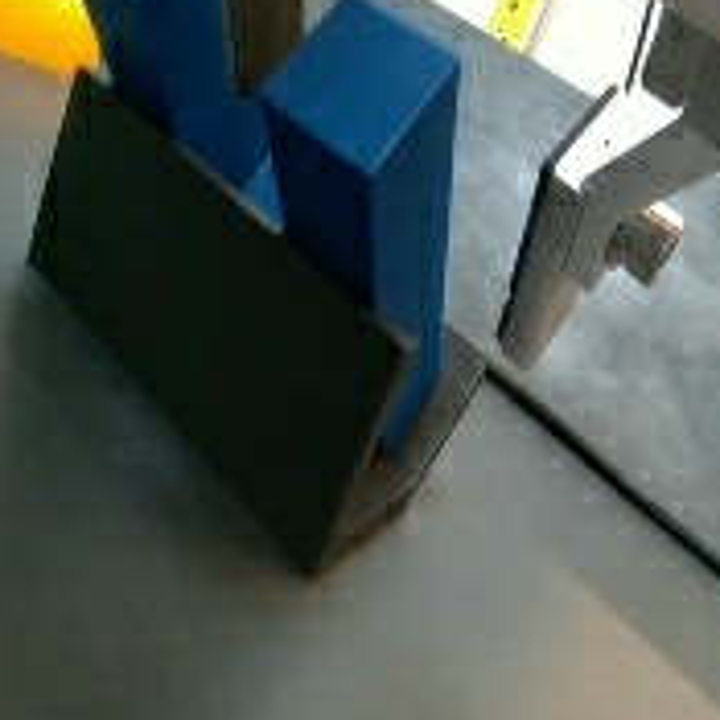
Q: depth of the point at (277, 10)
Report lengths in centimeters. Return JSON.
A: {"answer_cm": 14.9}
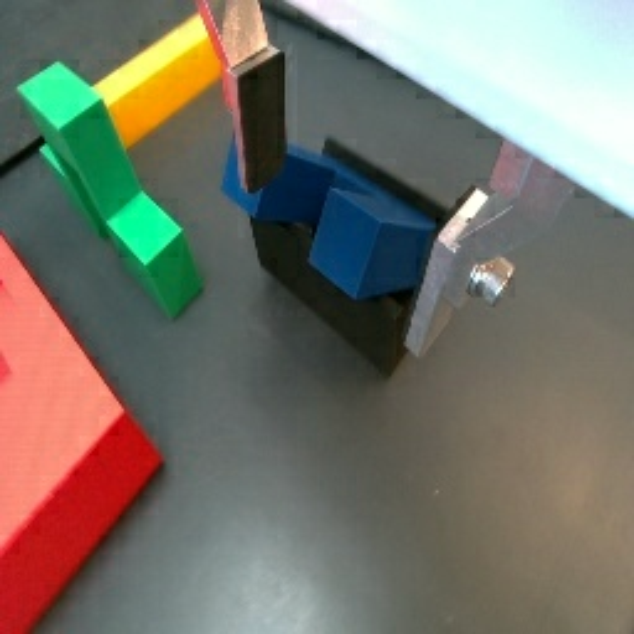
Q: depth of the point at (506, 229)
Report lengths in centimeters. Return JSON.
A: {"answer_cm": 9.9}
